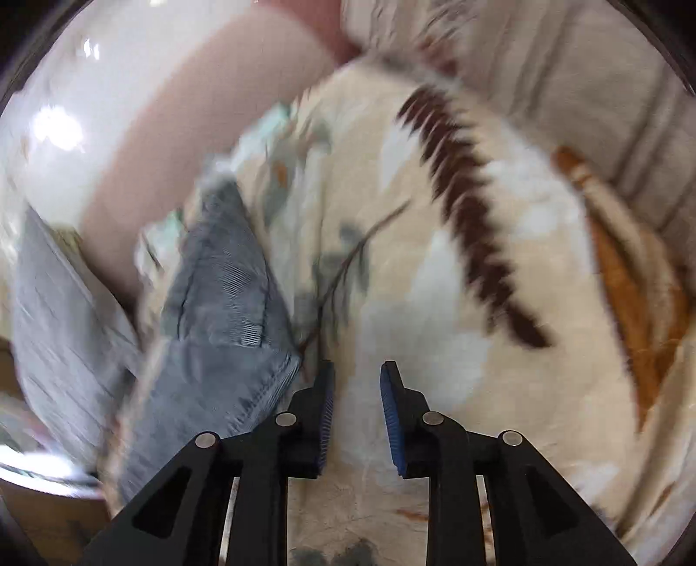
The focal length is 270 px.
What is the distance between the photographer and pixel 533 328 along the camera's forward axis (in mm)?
109

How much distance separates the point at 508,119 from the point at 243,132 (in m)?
0.359

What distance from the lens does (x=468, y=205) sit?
0.147 m

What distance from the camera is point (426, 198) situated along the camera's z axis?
164mm

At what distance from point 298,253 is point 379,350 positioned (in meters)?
0.096

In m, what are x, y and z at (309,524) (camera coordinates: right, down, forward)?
(-0.029, 0.152, 0.131)

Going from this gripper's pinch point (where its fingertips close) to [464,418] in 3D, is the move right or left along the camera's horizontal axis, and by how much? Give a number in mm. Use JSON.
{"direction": "right", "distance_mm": 54}

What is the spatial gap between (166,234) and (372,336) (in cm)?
40.4

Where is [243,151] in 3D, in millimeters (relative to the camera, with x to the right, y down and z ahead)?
(-155, -209, 315)

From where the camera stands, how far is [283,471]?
0.203 ft

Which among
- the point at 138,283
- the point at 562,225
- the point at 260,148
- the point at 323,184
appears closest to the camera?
the point at 562,225

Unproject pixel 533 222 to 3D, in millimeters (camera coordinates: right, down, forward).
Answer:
(103, -43, 122)

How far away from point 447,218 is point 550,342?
0.308 feet

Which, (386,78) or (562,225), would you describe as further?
(386,78)

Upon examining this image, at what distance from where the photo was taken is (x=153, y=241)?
37.0 centimetres

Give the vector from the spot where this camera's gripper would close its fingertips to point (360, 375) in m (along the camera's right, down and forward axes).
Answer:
(0.003, 0.008, 0.022)

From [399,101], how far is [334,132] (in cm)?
7.2

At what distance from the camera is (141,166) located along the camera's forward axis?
0.999 feet

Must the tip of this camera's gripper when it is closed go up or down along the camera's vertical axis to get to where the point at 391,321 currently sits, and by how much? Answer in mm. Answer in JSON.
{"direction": "up", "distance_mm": 24}

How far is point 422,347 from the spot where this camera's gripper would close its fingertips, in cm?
3.9

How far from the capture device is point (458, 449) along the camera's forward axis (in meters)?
0.062

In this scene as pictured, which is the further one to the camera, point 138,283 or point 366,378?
point 138,283

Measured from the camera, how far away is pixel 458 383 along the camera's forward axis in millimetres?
122

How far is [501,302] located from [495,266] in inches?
0.81

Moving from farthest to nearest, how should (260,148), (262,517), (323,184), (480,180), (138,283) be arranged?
(138,283) → (260,148) → (323,184) → (480,180) → (262,517)

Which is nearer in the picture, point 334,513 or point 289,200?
point 334,513

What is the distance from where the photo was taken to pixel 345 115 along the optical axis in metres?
0.231
